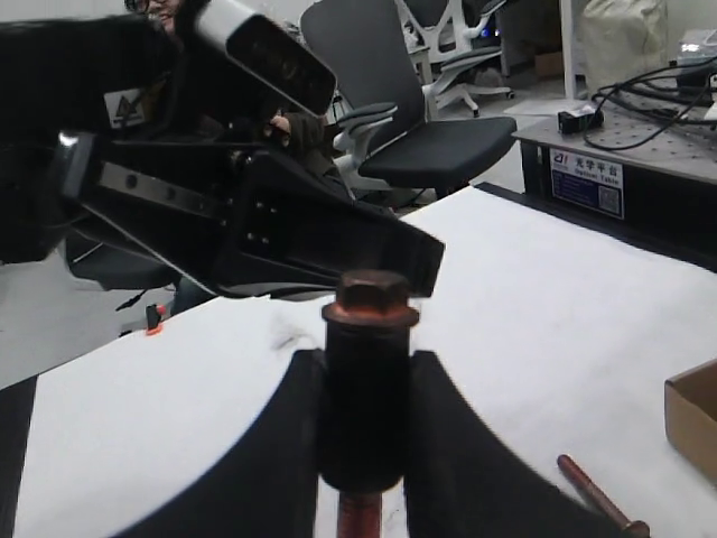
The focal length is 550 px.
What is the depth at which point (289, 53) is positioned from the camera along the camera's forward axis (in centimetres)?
24.6

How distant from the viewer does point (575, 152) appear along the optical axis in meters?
0.701

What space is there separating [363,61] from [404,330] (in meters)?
1.779

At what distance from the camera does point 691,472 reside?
33.5 centimetres

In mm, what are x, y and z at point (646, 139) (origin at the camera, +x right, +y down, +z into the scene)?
(334, -125, 654)

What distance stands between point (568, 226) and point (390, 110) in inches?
43.41

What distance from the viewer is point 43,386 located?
1.929ft

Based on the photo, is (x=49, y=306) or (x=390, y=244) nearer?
(x=390, y=244)

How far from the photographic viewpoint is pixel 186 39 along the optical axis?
23.3 centimetres

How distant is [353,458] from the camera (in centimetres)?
10.4

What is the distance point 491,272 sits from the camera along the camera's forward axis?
0.583m

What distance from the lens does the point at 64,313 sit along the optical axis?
88.87 inches

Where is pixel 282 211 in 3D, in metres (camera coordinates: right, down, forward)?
(-0.030, -0.012, 0.200)

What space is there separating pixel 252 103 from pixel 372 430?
17.8 centimetres

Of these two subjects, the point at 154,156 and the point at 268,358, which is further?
the point at 268,358

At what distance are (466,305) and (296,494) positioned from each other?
0.485 meters

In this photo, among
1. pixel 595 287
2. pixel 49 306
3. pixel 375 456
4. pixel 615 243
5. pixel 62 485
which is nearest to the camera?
pixel 375 456

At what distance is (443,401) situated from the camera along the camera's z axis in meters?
0.093

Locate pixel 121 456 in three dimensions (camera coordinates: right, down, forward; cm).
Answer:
(-20.2, 17.6, 46.1)

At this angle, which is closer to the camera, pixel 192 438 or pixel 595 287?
pixel 192 438

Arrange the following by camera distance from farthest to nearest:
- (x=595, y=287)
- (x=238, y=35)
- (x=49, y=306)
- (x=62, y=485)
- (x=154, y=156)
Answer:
(x=49, y=306) > (x=595, y=287) > (x=62, y=485) > (x=238, y=35) > (x=154, y=156)

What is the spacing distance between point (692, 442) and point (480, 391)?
14.8 centimetres
